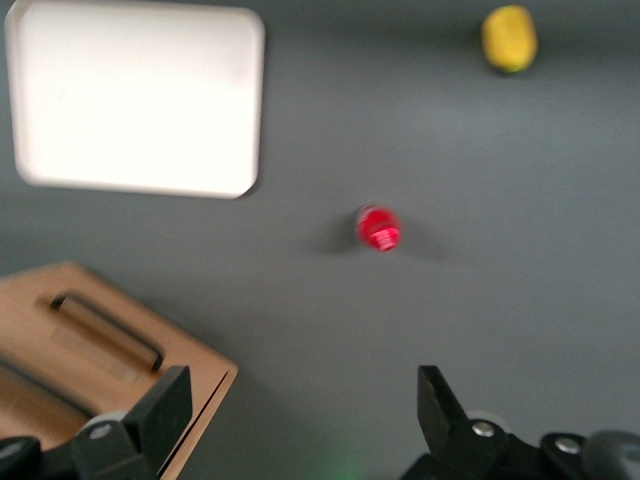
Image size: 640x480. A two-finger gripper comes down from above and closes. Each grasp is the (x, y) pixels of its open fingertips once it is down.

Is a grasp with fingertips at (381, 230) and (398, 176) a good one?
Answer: No

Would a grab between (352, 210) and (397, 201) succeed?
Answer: No

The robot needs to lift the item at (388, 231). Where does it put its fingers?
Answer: [[359, 246], [400, 217]]

